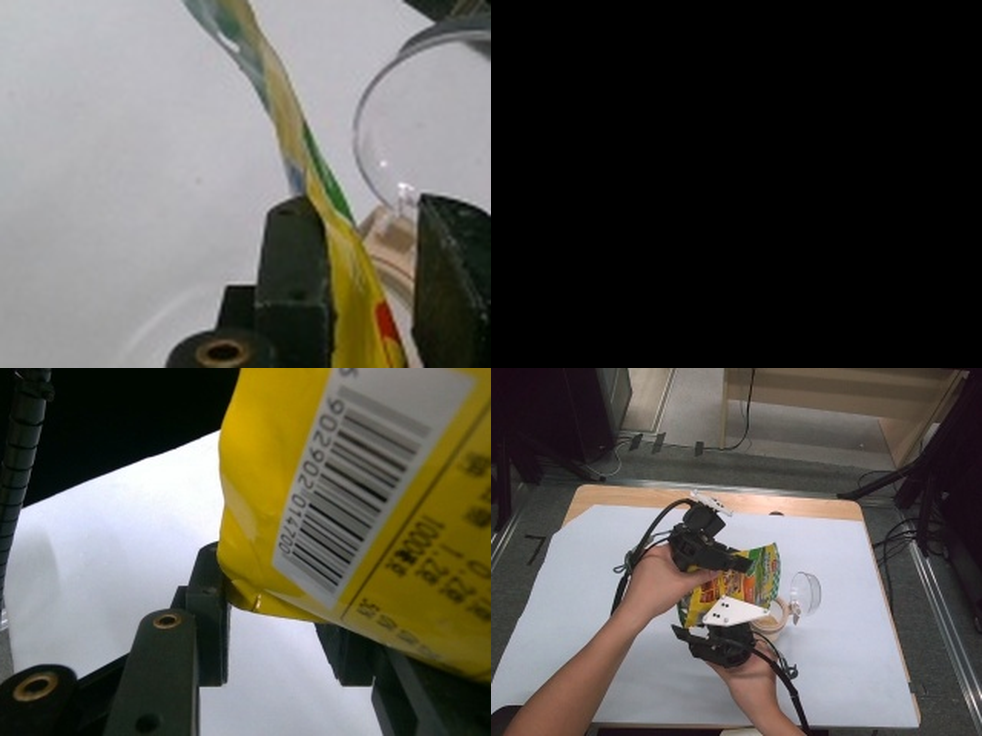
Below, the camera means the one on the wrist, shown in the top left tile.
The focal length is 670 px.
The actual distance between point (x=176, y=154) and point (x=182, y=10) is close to 10.1 centimetres.
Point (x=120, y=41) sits 38.5 centimetres from the camera.
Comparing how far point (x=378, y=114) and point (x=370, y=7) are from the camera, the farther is point (x=370, y=7).
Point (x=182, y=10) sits 40.8 centimetres from the camera.
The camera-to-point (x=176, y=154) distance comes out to 35.5 centimetres.
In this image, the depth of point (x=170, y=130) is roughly 36.2 centimetres.
